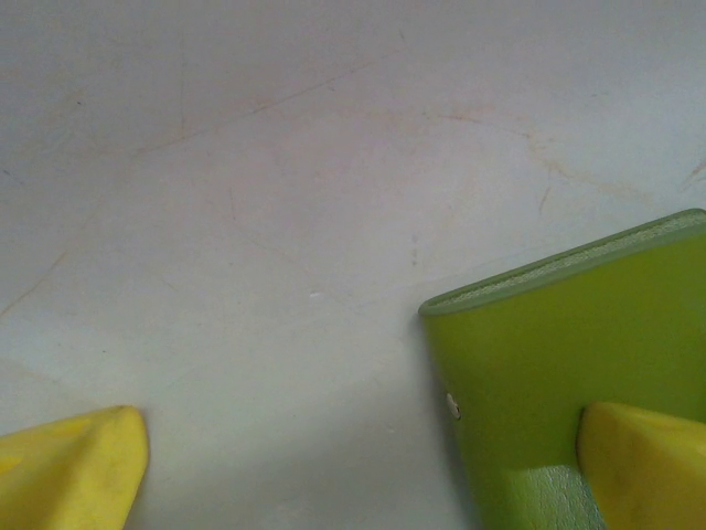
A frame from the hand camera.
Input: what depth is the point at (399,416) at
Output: 4 inches.
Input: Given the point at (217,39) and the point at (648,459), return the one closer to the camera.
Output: The point at (648,459).
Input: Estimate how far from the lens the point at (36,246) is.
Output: 4 inches.
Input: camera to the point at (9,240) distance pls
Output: 4 inches.
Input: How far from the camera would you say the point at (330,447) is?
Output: 4 inches.
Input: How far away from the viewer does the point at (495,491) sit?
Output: 4 inches.
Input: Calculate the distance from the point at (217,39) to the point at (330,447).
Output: 4 inches.
